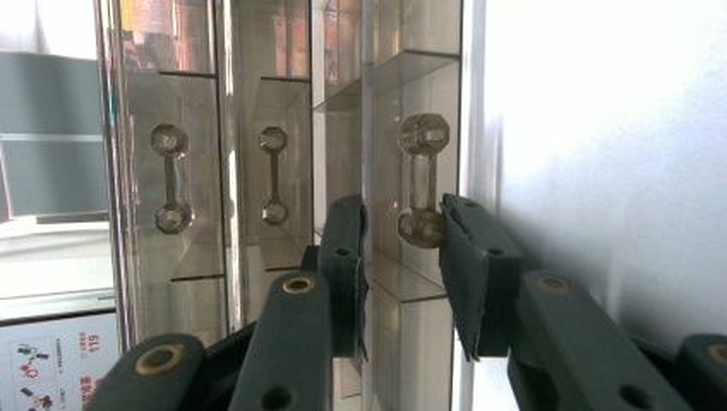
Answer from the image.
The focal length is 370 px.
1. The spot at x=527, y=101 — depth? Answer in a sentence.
Along the camera's viewing axis, the spot at x=527, y=101 is 9.1 centimeters out.
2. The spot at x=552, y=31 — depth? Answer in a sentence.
Along the camera's viewing axis, the spot at x=552, y=31 is 8.3 centimeters out.
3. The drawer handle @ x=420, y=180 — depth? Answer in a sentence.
Along the camera's viewing axis, the drawer handle @ x=420, y=180 is 9.4 centimeters out.
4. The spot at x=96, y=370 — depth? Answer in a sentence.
Along the camera's viewing axis, the spot at x=96, y=370 is 119.4 centimeters out.
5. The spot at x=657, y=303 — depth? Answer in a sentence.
Along the camera's viewing axis, the spot at x=657, y=303 is 6.5 centimeters out.
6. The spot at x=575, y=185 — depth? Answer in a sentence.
Along the camera's viewing axis, the spot at x=575, y=185 is 8.0 centimeters out.
